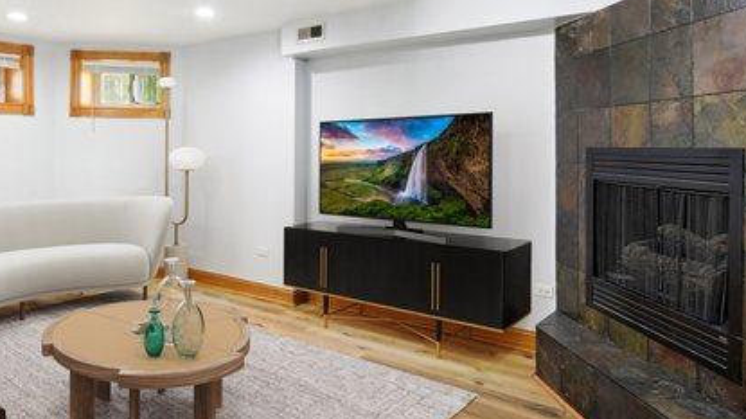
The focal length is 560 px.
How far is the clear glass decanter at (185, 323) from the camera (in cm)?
241.4
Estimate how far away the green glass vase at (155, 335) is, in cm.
241.2
